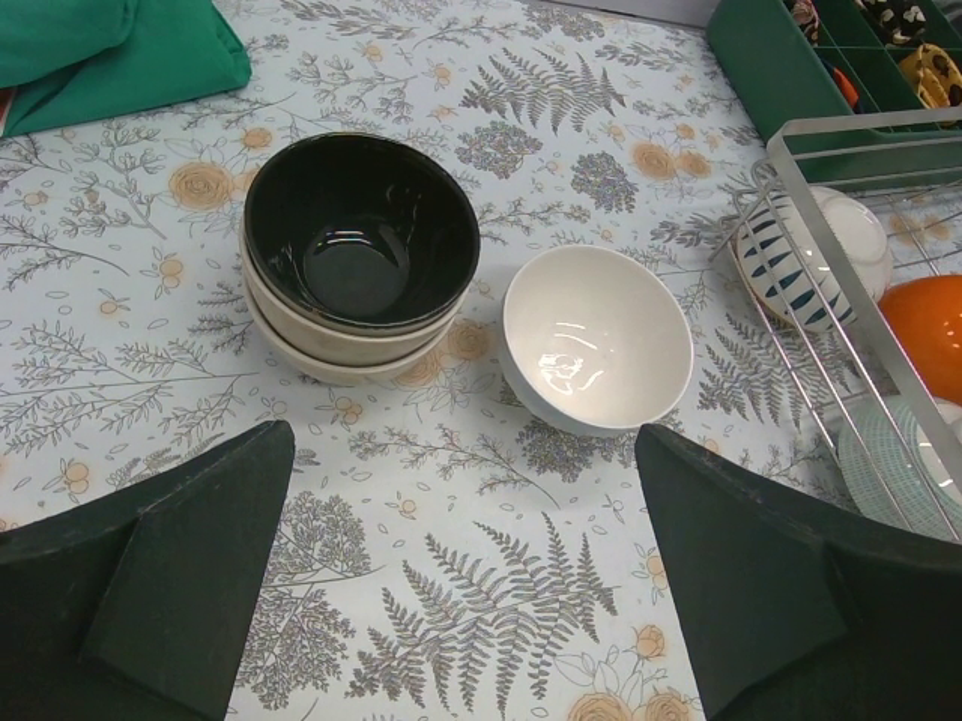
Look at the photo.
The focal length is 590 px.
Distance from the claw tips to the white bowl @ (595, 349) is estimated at 24.5 centimetres.
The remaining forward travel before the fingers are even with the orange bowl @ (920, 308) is 22.3 centimetres.
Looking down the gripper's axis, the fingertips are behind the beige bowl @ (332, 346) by 10.0 centimetres.
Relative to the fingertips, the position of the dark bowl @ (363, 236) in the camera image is higher.
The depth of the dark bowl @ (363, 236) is 32.5 centimetres.
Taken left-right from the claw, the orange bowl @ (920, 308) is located 32.8 centimetres right.
